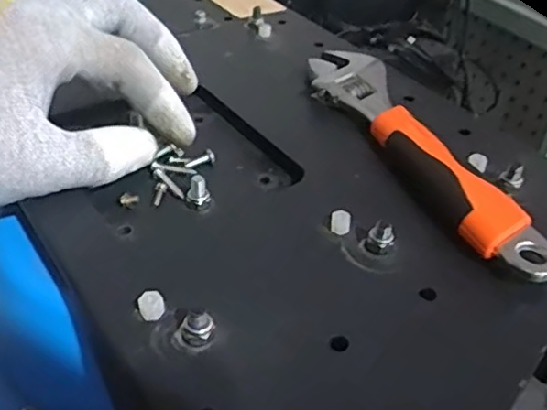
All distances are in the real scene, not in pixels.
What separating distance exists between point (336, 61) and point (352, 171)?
3.66 inches

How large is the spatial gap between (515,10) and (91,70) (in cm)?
114.3

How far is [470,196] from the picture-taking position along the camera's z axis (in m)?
0.239

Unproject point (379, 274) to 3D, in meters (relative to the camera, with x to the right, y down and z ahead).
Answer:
(0.040, 0.026, 0.225)

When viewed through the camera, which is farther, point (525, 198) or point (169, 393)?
point (525, 198)

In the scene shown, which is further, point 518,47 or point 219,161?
point 518,47

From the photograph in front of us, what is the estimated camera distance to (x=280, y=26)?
1.329 ft

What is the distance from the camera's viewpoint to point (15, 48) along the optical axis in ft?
0.744

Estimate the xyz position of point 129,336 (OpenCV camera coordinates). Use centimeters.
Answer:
(-4.6, 4.2, 19.6)

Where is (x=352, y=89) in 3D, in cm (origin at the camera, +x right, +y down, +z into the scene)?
(4.1, -6.1, 31.7)

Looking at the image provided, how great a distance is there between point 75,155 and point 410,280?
139mm

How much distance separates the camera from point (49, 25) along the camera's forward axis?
9.26 inches

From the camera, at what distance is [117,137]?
0.258 meters

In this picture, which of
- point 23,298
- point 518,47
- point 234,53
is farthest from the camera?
point 518,47

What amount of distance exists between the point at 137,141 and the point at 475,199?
14.4 cm

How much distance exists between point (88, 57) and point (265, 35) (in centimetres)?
16.7

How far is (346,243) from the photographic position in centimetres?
23.7

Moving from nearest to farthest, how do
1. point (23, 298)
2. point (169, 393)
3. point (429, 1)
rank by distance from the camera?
point (169, 393) → point (23, 298) → point (429, 1)

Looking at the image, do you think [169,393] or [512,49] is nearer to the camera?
[169,393]

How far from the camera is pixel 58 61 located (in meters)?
0.237

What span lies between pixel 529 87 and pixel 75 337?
3.760 ft

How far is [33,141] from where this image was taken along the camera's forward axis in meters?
0.232

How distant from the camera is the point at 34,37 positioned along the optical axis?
9.05 inches
